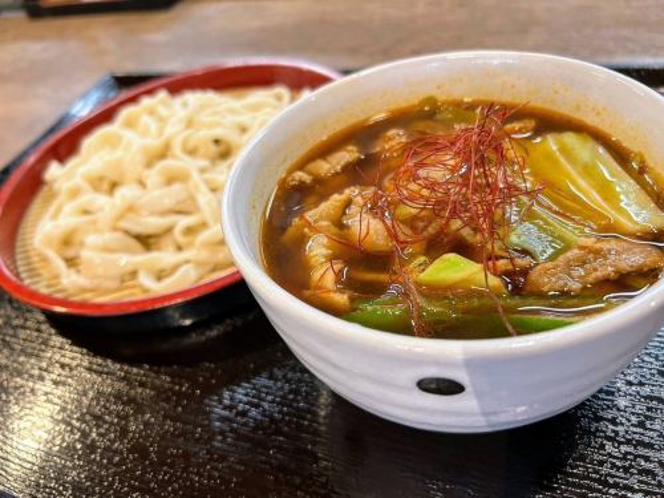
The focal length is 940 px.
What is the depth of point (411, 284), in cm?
30.4
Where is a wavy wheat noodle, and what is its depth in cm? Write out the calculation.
Pixel: (152, 190)
Edges: (59, 278), (282, 86)
Span in pixels = √((282 − 59)² + (278 − 86)²) = 294 px
True span ≈ 15.1 cm
Depth = focal length × true span ÷ span in pixels = 940 × 15.1 ÷ 294 = 48.3 cm
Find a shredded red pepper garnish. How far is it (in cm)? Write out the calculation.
Pixel: (450, 194)
Edges: (395, 271), (511, 112)
Span in pixels = √((511 − 395)² + (271 − 112)²) = 197 px
True span ≈ 7.1 cm
Depth = focal length × true span ÷ span in pixels = 940 × 7.1 ÷ 197 = 33.9 cm
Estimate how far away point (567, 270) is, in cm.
30.2
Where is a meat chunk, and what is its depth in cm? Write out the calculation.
Pixel: (324, 166)
Edges: (286, 183), (359, 150)
Span in pixels = √((359 − 286)² + (183 − 150)²) = 80 px
True span ≈ 3.1 cm
Depth = focal length × true span ÷ span in pixels = 940 × 3.1 ÷ 80 = 36.4 cm
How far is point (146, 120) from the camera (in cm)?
52.9
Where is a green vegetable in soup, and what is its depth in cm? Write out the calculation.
Pixel: (454, 316)
Edges: (343, 316), (579, 319)
Span in pixels = √((579 − 343)² + (319 − 316)²) = 236 px
True span ≈ 7.4 cm
Depth = focal length × true span ÷ span in pixels = 940 × 7.4 ÷ 236 = 29.5 cm
